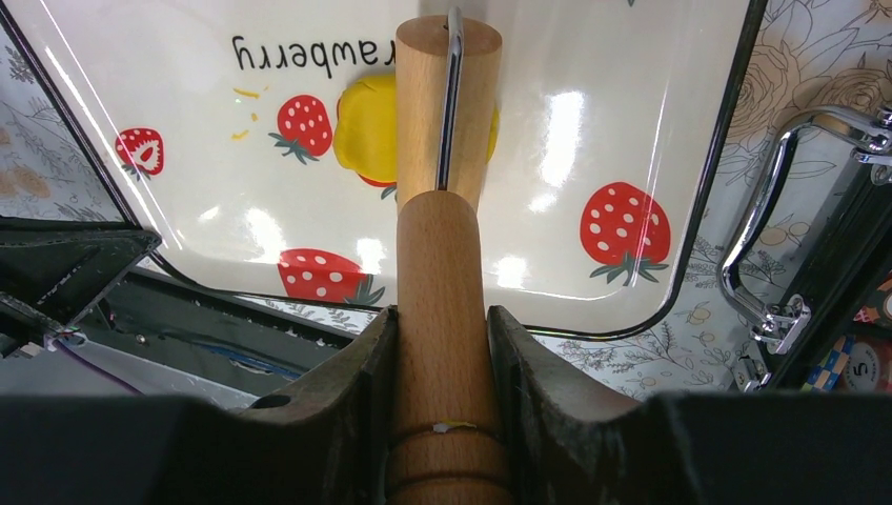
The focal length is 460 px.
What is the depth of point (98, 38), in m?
0.24
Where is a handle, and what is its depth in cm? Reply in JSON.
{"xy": [778, 321], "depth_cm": 21.4}
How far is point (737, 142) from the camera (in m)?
0.20
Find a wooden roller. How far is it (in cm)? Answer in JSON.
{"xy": [447, 460], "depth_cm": 9.6}
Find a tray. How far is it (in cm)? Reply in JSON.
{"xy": [194, 81], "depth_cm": 24.7}
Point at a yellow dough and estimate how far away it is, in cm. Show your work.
Position in the image: (366, 105)
Edges: (365, 78), (365, 177)
Size in the image = 177 - 78 = 99 px
True size: about 5.3 cm
Distance from the camera = focal length * true size / size in the image = 460 * 5.3 / 99 = 24.6 cm
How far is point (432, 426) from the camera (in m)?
0.10
